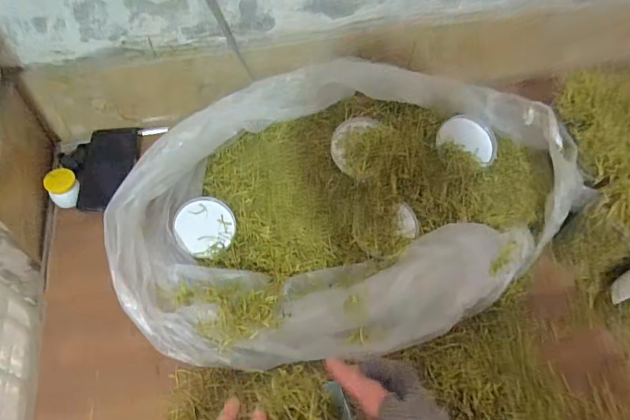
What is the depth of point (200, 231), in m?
0.603
